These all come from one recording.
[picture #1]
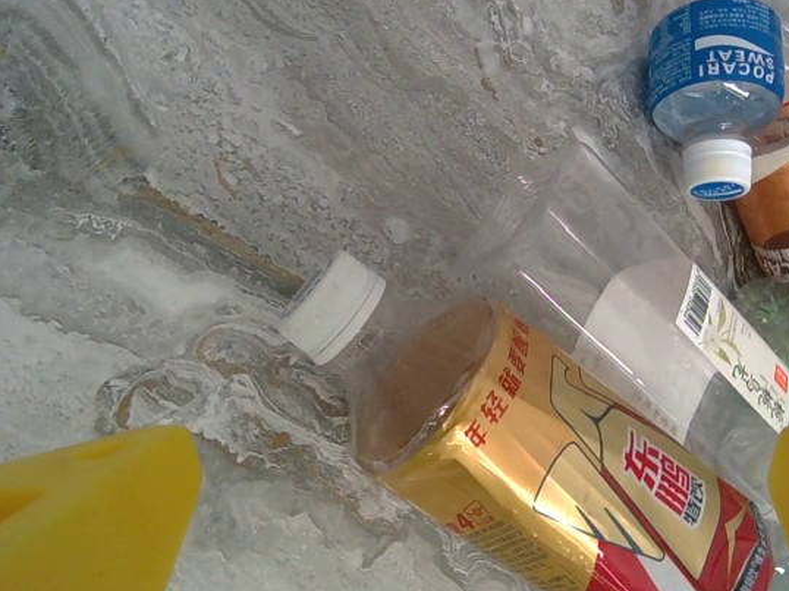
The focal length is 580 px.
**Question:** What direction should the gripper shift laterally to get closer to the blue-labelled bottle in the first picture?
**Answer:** right

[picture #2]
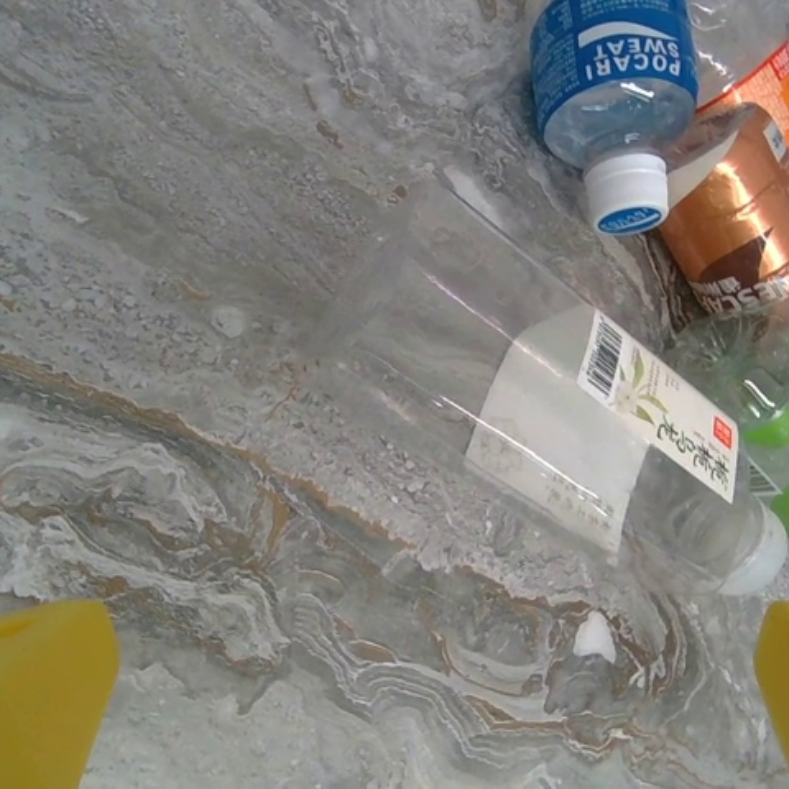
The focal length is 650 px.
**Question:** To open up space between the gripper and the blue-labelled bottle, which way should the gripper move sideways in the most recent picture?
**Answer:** left

